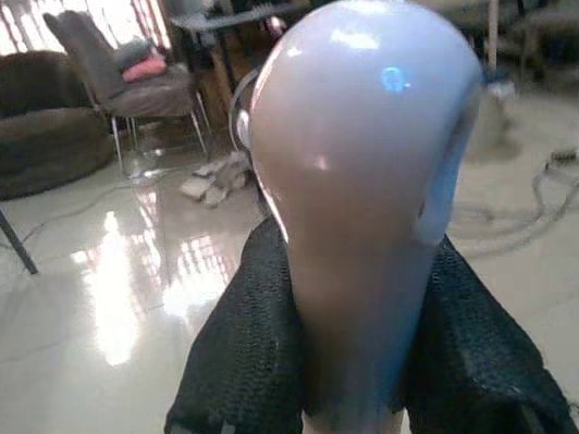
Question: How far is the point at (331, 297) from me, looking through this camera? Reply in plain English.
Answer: About 6.0 cm from the camera.

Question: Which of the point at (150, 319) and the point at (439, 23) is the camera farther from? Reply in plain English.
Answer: That's the point at (150, 319).

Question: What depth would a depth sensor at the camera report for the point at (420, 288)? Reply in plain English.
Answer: Estimated at 6.1 cm.

